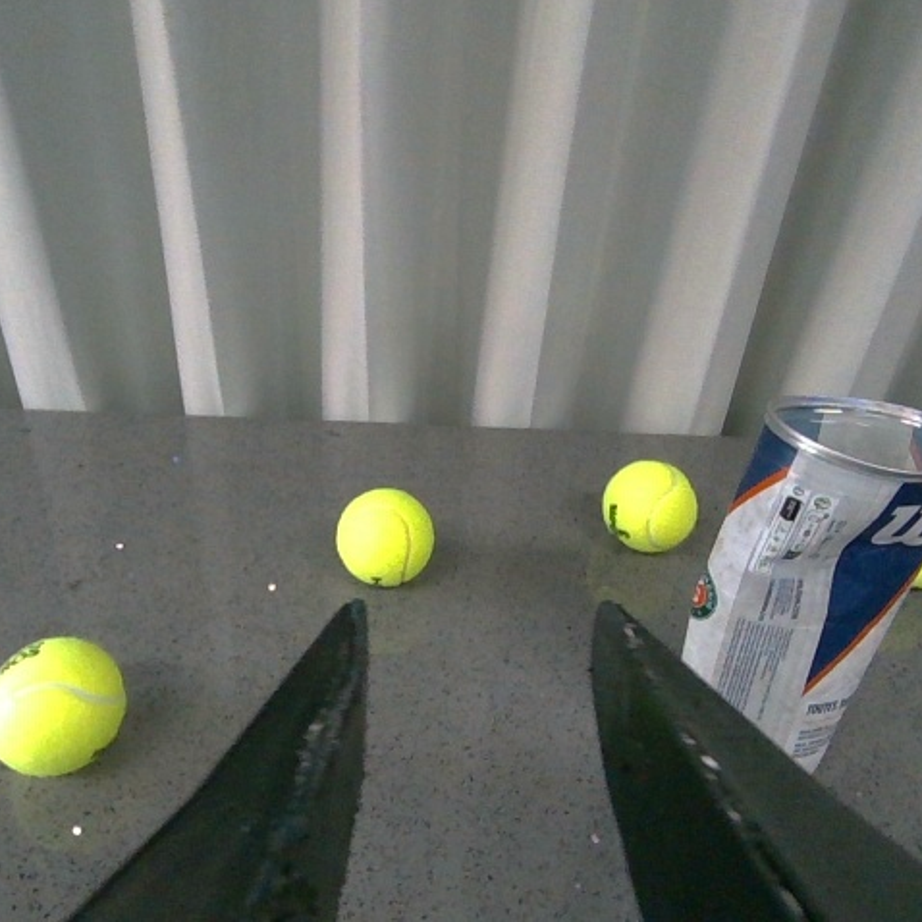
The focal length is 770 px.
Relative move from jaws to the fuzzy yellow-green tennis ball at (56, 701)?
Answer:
6.8 inches to the left, 8.2 inches down, 7.3 inches forward
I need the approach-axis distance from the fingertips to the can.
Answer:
7.1 inches
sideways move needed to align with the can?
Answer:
6.5 inches to the right
